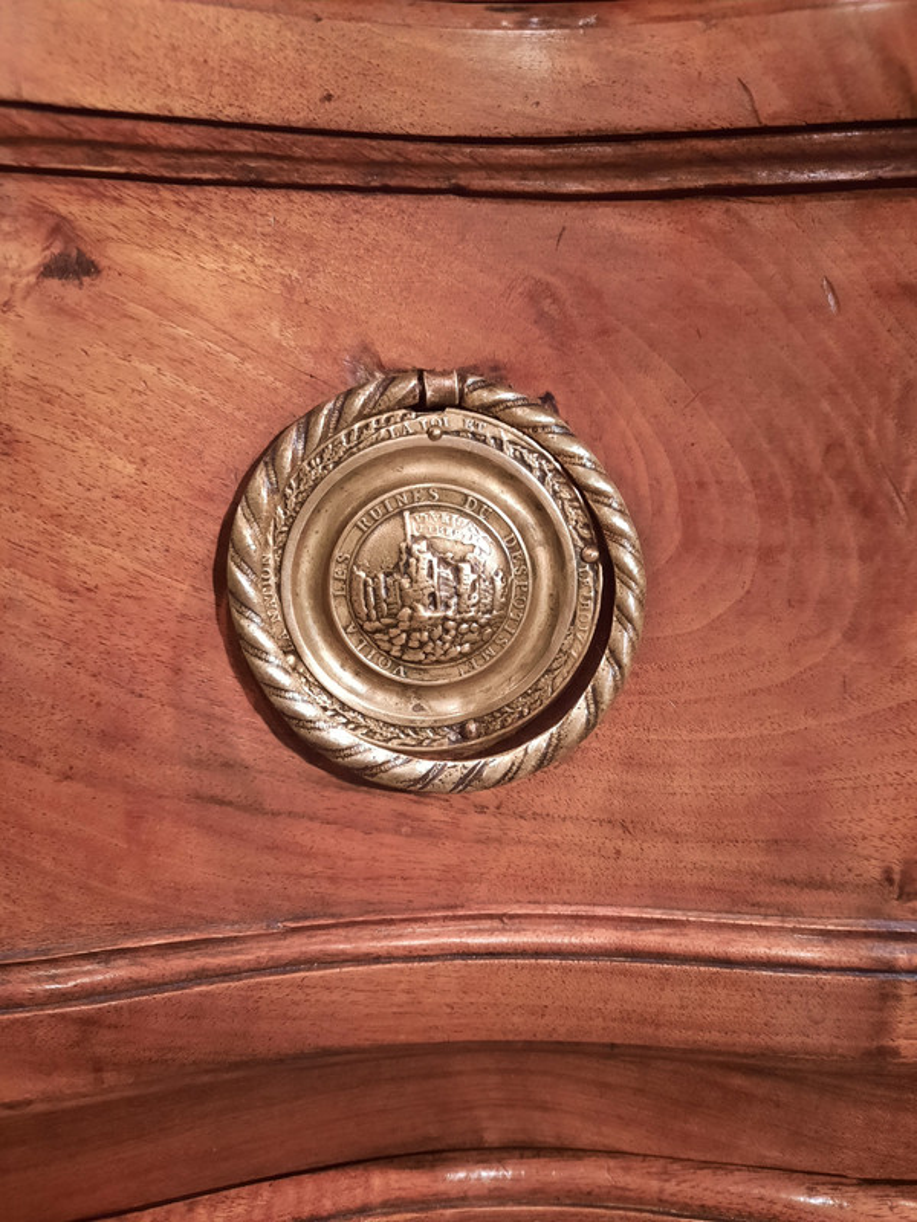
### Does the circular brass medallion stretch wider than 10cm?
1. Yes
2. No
2

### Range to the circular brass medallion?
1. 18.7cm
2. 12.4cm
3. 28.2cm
3

